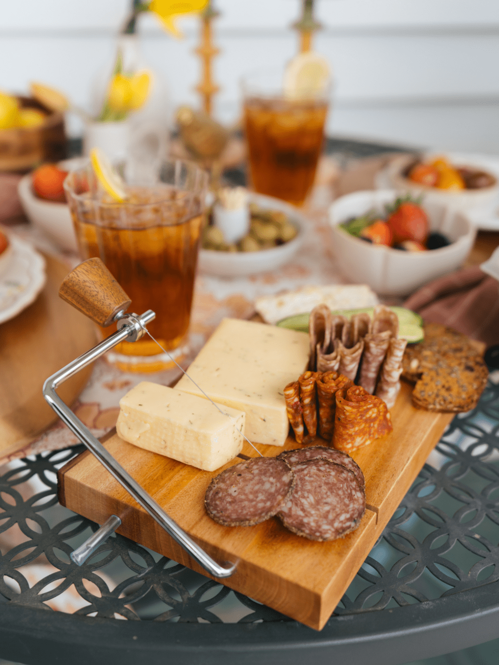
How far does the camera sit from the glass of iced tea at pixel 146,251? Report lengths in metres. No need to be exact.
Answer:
about 0.61 metres
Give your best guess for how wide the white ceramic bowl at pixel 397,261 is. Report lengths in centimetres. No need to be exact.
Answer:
about 11 centimetres
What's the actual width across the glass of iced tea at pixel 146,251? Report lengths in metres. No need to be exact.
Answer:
about 0.08 metres
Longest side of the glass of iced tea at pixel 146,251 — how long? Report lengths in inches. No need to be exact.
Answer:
about 5 inches
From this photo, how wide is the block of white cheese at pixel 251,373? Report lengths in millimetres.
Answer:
about 82 millimetres
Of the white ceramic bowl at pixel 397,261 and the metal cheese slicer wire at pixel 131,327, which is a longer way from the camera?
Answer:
the white ceramic bowl
